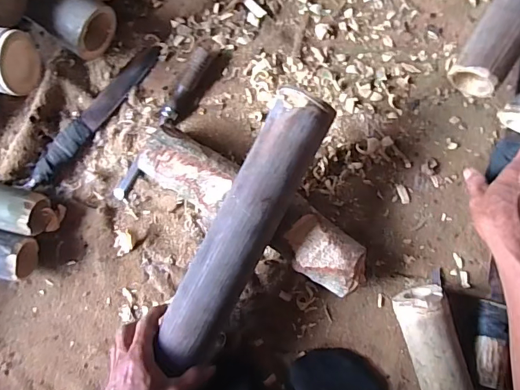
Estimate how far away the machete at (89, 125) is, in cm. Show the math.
Opposite edges: (157, 46), (27, 189)
Real size ≈ 27.9 cm
Size in pixels = sqrt((157 - 27)^2 + (189 - 46)^2) = 193 px
Focal length ≈ 420 px
Depth = focal length * real size / size in pixels = 420 * 27.9 / 193 = 60.7 cm
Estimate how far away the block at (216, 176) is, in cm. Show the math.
Opposite edges: (138, 152), (364, 272)
Real size ≈ 34.7 cm
Size in pixels = sqrt((364 - 138)^2 + (272 - 152)^2) = 256 px
Depth = focal length * real size / size in pixels = 420 * 34.7 / 256 = 56.9 cm
